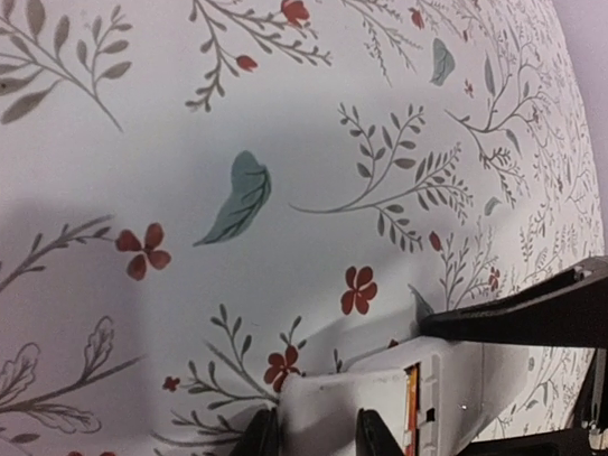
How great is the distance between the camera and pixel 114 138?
0.077 m

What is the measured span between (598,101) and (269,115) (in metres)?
0.600

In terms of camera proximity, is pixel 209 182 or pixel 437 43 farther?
pixel 437 43

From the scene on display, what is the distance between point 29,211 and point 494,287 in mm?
200

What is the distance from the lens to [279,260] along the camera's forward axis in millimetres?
102

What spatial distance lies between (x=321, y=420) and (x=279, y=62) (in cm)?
10.0

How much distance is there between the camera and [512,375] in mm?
161

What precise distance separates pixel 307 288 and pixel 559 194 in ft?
0.954

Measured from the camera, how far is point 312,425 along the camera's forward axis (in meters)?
0.087

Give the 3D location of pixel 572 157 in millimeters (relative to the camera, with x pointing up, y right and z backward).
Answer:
(78, 292, -341)

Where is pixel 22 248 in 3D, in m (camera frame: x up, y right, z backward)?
(-0.004, -0.058, -0.064)

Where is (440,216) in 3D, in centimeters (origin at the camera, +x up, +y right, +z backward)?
(0.5, 5.7, -15.3)

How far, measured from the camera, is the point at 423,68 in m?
0.155

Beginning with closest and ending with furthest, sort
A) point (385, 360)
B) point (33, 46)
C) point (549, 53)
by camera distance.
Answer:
point (33, 46)
point (385, 360)
point (549, 53)

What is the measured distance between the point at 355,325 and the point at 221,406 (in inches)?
1.97

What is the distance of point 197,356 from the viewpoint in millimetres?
86

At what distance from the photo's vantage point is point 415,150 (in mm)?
145

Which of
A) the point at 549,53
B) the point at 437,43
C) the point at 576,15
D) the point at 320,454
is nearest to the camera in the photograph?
the point at 320,454

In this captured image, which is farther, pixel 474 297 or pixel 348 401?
pixel 474 297

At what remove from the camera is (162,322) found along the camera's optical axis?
0.082 m

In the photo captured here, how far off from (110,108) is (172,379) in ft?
0.210

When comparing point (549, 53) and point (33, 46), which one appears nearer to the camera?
point (33, 46)

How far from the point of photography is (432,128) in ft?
0.505
